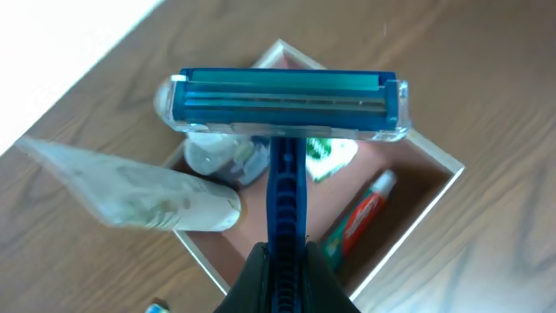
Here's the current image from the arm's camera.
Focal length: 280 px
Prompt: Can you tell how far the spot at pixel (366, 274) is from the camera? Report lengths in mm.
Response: The camera is 213 millimeters from the spot at pixel (366, 274).

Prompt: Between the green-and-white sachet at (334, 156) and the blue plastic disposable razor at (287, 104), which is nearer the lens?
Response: The blue plastic disposable razor.

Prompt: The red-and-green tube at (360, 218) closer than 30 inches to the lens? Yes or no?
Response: Yes

